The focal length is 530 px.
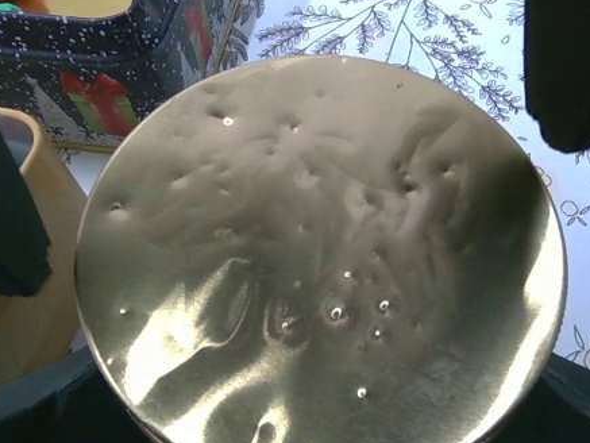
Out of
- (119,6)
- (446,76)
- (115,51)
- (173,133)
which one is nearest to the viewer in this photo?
(173,133)

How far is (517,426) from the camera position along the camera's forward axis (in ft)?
0.34

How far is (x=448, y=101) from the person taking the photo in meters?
0.10

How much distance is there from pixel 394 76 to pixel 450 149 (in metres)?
0.02

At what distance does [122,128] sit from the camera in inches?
7.00

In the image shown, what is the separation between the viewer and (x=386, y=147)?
96 mm

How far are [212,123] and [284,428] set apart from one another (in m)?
0.06

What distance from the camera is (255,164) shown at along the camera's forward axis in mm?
95

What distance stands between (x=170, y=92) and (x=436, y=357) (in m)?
0.12

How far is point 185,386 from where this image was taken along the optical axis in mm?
76

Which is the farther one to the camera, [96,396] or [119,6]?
[119,6]

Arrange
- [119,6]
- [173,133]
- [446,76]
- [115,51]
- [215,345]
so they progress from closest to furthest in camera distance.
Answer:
[215,345] < [173,133] < [115,51] < [446,76] < [119,6]

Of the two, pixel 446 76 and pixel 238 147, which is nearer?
pixel 238 147

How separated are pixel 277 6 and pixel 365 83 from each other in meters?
0.14

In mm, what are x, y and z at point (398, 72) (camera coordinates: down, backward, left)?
(-29, -105, -21)

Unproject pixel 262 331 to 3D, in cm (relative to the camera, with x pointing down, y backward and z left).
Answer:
(1.7, -8.0, 0.5)

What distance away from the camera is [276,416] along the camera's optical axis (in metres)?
0.07

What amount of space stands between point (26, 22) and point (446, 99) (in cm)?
11.1

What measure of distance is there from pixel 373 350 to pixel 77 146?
0.15 metres

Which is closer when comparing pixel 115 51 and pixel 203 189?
pixel 203 189

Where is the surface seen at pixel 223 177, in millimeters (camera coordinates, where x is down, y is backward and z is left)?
(-7, -94, 12)

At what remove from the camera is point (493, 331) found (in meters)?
0.08

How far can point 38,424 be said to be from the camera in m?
0.08
